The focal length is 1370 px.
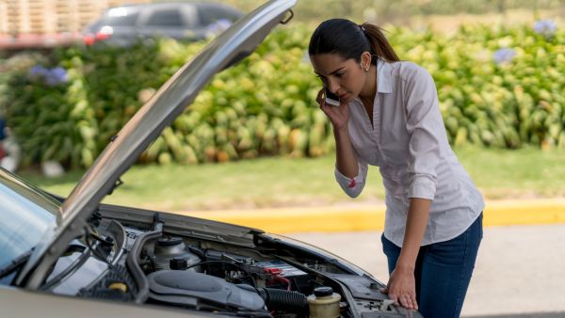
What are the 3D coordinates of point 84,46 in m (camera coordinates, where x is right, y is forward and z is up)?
(-2.08, 14.32, 1.18)

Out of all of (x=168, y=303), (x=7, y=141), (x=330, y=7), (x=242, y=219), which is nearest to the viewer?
(x=168, y=303)

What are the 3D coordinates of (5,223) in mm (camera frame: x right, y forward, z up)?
(-889, 4381, -207)

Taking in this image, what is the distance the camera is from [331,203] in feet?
37.7

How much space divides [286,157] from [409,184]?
8942mm

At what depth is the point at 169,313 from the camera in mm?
3547

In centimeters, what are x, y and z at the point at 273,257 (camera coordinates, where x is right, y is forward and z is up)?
(-4, 541, -39)

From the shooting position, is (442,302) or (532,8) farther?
(532,8)

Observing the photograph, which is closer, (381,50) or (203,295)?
(203,295)

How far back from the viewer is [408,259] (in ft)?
14.9

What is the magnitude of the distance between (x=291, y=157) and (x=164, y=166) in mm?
1314

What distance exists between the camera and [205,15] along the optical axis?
24.5 m

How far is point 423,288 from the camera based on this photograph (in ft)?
16.4

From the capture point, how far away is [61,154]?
1344cm

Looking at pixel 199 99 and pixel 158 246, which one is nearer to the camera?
pixel 158 246

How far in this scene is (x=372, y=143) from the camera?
16.5 feet

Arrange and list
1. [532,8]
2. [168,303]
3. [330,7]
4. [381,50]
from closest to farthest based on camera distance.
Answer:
[168,303], [381,50], [532,8], [330,7]

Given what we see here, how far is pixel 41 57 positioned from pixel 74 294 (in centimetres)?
1056

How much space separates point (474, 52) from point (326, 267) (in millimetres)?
9681

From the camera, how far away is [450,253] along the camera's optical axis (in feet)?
16.3

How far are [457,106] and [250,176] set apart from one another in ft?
8.22

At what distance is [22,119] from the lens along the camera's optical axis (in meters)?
13.6

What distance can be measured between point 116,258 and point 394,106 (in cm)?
119
